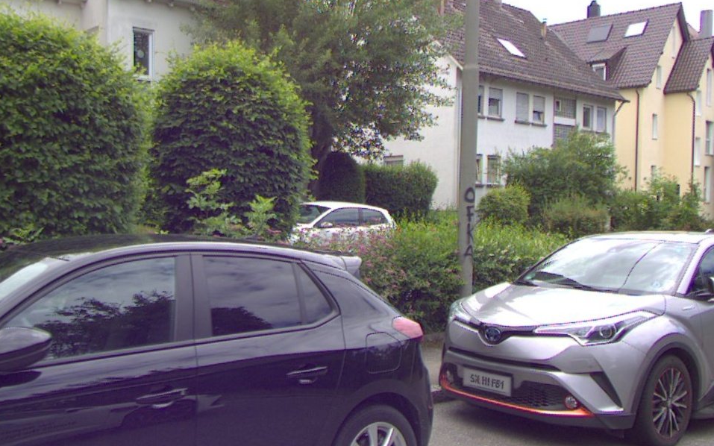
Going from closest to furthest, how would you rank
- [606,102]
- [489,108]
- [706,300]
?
1. [706,300]
2. [489,108]
3. [606,102]

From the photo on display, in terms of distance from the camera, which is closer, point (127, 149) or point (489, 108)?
point (127, 149)

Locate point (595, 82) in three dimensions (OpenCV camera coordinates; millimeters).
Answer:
(11850, -6863, 39717)

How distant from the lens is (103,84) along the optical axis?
23.6 ft

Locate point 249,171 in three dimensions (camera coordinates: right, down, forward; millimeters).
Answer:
(-1400, -633, 9359)

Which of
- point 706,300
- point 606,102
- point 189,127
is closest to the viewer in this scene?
point 706,300

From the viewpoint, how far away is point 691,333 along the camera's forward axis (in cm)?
605

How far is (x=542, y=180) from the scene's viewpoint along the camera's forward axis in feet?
96.6

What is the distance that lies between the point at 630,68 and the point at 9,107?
148ft

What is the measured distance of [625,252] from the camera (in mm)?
7717

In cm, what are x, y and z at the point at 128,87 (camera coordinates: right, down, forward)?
(-242, -138, 752)

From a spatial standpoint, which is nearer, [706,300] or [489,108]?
[706,300]

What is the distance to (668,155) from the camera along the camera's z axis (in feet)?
161

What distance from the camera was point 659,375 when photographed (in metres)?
5.76

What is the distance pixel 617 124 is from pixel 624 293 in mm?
43938

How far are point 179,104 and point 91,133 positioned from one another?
7.21 feet

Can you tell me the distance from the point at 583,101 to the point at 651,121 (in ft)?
34.6

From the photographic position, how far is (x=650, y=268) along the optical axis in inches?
243

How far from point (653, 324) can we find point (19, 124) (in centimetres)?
557

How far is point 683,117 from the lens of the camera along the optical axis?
48.5 meters

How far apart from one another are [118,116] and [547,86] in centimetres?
3175

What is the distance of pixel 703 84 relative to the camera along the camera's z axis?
5162cm

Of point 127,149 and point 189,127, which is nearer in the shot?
point 127,149
